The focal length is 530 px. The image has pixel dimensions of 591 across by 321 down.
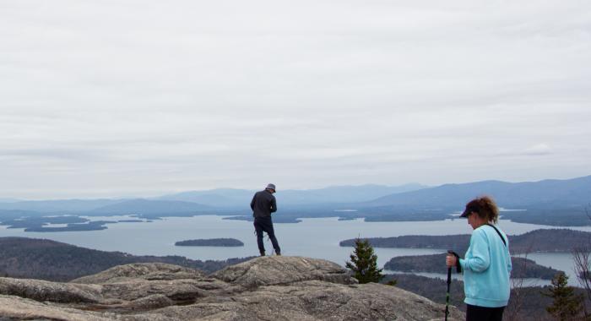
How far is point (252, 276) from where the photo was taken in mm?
14688

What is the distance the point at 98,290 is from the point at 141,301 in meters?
1.71

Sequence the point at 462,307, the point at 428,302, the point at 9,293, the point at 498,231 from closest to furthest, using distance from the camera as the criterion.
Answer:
1. the point at 498,231
2. the point at 9,293
3. the point at 428,302
4. the point at 462,307

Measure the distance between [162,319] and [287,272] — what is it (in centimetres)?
587

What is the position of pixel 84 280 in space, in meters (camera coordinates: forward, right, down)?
(16.03, -6.33, 3.61)

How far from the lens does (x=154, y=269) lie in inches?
681

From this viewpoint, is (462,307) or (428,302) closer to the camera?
(428,302)

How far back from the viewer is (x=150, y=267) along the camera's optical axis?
17484 millimetres

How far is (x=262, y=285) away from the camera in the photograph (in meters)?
14.3

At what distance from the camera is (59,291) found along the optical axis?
38.1 feet

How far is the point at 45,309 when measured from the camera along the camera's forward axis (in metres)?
8.95

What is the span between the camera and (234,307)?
11312mm

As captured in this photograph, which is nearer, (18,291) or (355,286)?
(18,291)

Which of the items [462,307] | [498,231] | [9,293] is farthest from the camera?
[462,307]

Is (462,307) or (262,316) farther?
(462,307)

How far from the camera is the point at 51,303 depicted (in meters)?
10.9

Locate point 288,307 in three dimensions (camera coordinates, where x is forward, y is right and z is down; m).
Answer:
(11.97, -0.16, 3.30)

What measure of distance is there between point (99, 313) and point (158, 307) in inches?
70.1

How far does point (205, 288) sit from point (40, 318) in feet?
19.0

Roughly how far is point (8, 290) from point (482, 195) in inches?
376

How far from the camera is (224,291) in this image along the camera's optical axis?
44.1 ft

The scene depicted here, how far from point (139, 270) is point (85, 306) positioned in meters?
5.57

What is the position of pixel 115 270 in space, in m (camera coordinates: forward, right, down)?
(16.78, -5.67, 3.47)
